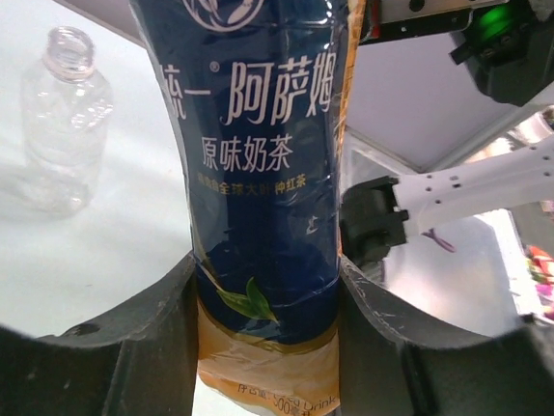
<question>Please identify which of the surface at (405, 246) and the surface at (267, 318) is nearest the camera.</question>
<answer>the surface at (267, 318)</answer>
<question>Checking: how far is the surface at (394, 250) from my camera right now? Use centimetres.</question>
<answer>64.2 centimeters</answer>
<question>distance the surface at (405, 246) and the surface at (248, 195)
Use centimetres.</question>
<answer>62.3 centimeters</answer>
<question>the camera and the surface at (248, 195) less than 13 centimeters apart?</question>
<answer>yes</answer>
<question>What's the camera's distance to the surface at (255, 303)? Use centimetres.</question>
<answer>10.5 centimeters</answer>
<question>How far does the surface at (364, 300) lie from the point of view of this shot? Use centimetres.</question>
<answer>9.3 centimeters</answer>
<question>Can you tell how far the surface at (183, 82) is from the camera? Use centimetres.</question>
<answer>8.4 centimeters</answer>
